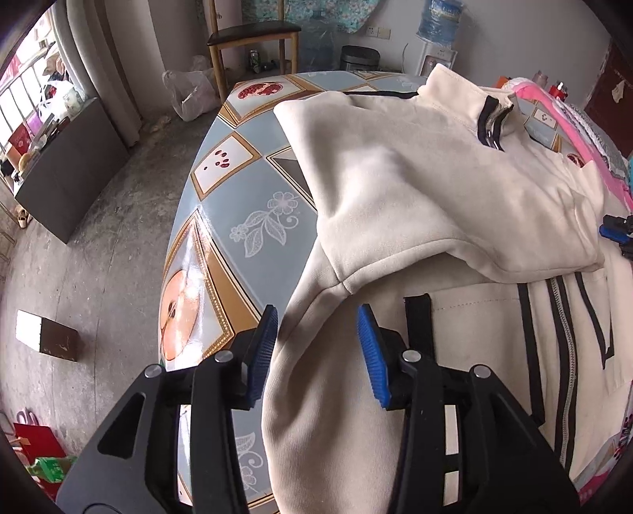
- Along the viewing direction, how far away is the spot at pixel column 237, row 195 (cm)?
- Approximately 18.3 centimeters.
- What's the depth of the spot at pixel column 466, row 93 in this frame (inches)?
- It's roughly 8.5 inches from the lens.
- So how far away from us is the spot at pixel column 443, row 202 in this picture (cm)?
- Looks like 17.3 centimeters.
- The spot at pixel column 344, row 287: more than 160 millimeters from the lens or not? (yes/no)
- no
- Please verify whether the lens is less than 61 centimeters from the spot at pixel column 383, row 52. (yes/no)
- no
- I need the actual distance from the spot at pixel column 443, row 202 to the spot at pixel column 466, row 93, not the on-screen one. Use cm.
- 18.8 centimeters
